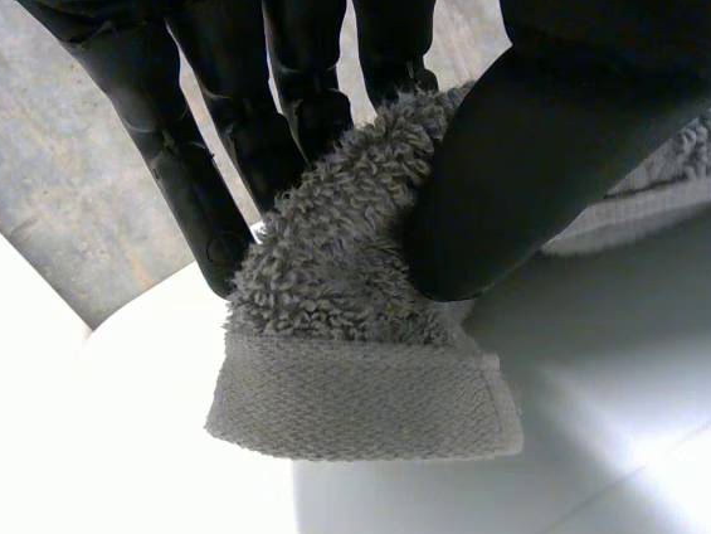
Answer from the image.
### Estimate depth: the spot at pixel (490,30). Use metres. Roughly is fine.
0.62 metres

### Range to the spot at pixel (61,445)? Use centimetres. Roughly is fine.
35 centimetres

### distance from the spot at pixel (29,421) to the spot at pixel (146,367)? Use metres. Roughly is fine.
0.12 metres

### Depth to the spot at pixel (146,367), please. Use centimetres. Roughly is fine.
40 centimetres

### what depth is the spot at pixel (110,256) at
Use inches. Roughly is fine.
24 inches

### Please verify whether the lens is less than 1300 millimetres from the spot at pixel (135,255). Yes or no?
yes

